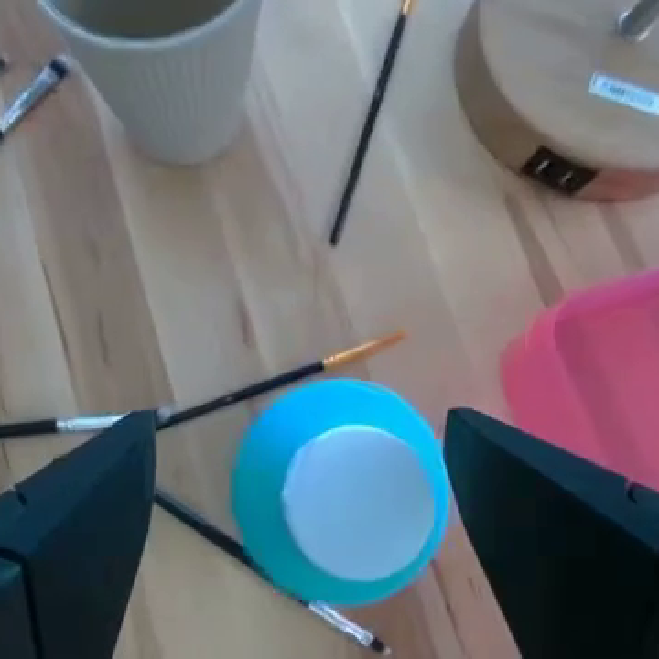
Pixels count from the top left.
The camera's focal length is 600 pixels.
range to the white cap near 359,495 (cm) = 10.6
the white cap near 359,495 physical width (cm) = 2.6
